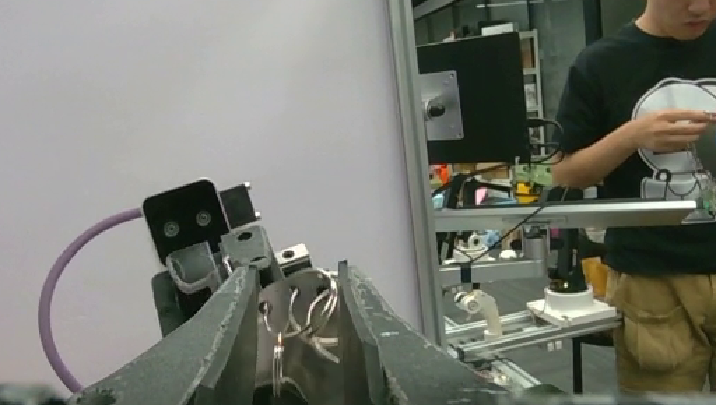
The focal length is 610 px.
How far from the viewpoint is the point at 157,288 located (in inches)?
11.03

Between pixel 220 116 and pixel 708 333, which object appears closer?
pixel 220 116

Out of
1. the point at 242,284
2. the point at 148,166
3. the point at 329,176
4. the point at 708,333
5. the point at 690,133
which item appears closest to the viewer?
the point at 242,284

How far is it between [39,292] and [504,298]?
3.733ft

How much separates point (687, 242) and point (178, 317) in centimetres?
132.7

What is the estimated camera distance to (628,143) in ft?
3.79

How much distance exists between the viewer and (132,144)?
782mm

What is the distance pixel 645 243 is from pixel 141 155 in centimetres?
110.5

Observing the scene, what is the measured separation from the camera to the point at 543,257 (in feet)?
3.41

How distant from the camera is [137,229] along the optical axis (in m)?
0.80

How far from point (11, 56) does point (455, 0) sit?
18.877 feet

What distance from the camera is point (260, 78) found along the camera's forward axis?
81.8cm

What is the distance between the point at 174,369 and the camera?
0.273 ft

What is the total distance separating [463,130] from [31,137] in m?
0.66

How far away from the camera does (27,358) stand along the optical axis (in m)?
0.78

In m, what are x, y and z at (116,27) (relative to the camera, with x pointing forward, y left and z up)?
(0.760, 0.315, 0.229)

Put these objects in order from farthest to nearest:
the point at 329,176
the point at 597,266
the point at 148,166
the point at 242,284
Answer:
1. the point at 597,266
2. the point at 329,176
3. the point at 148,166
4. the point at 242,284

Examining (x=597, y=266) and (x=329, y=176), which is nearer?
(x=329, y=176)

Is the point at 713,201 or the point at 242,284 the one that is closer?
the point at 242,284

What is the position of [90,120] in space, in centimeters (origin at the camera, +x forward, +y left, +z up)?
(76.4, 35.3, 10.8)

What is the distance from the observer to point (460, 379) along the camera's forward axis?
83 millimetres

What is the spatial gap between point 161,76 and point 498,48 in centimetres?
51.8

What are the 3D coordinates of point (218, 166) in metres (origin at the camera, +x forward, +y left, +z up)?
(0.816, 0.193, 0.049)
